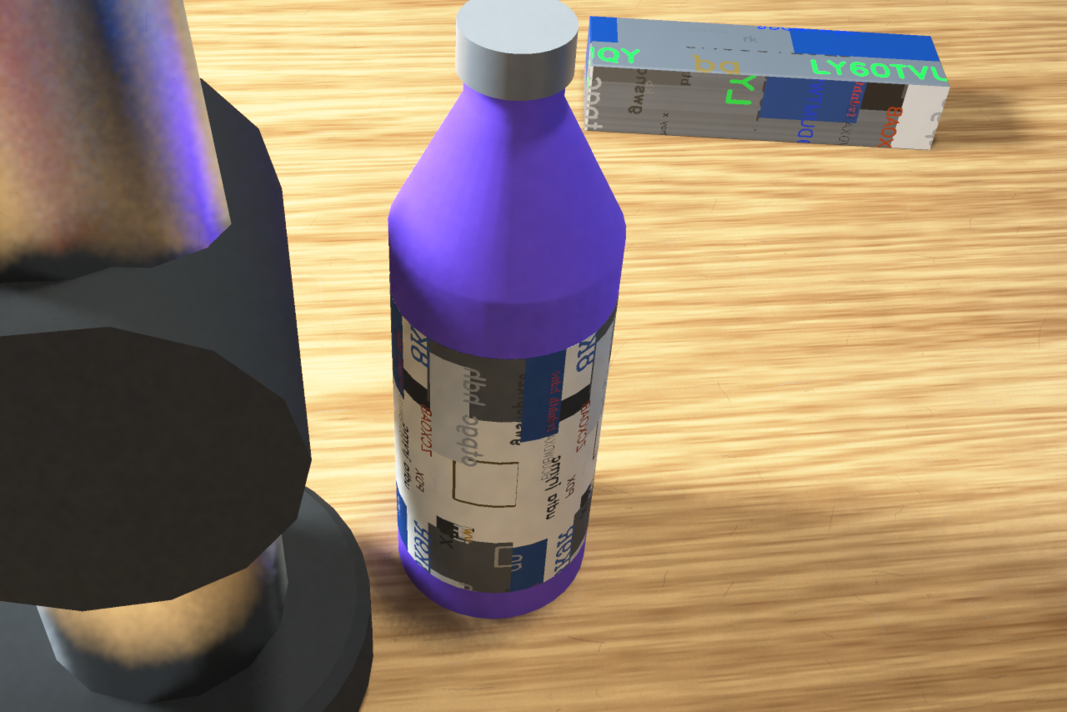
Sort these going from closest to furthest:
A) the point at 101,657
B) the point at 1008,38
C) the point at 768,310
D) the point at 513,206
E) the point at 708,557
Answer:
the point at 513,206 → the point at 101,657 → the point at 708,557 → the point at 768,310 → the point at 1008,38

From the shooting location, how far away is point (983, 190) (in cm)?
62.6

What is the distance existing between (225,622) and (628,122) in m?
0.36

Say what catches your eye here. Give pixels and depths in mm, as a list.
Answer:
- bottle [502, 322]: 340 mm

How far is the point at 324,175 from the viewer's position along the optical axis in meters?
0.61

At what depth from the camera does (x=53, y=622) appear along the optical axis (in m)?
0.35

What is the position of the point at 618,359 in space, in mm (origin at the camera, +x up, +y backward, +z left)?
(-2, -529, -35)

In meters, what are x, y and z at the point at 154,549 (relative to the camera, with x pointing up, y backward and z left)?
(-0.045, -0.298, 0.088)

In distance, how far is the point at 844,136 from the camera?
64.2 centimetres

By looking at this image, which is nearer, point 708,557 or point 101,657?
point 101,657

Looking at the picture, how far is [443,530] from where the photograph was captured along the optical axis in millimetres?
409

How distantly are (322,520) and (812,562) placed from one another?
0.17m

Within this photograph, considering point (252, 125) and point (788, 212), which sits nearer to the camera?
point (252, 125)

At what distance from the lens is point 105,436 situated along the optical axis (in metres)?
0.27

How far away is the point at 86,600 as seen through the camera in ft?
1.00

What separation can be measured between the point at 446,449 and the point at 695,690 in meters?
0.12

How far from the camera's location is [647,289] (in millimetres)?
561

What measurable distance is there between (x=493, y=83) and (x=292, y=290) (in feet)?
0.24
